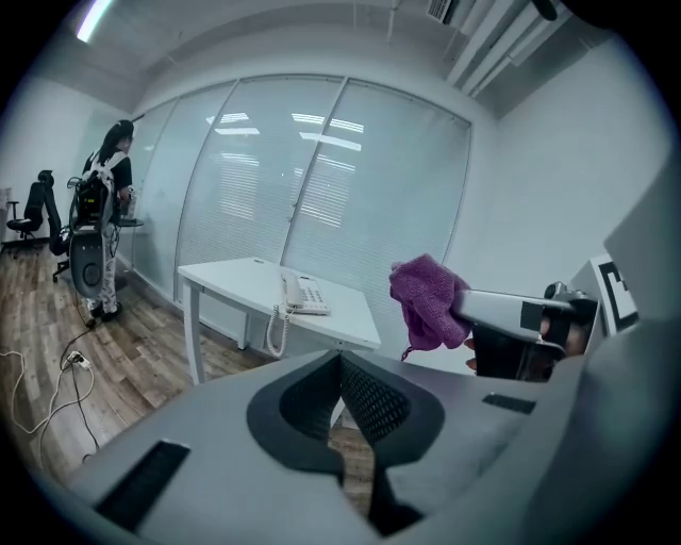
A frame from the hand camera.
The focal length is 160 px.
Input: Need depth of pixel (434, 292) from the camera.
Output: approximately 0.111 metres
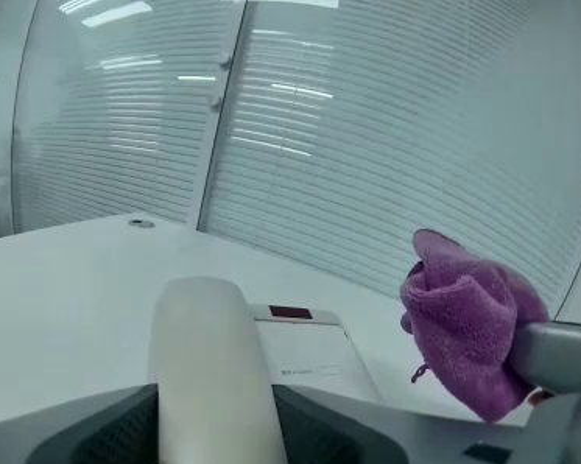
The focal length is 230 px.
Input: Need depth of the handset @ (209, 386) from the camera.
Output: approximately 0.076 metres
